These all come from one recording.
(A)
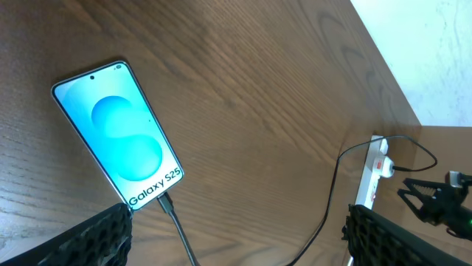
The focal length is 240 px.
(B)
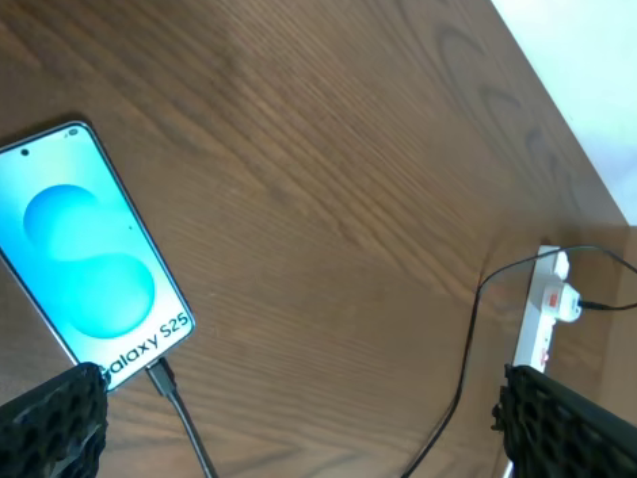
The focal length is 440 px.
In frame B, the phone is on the left.
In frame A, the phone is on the left.
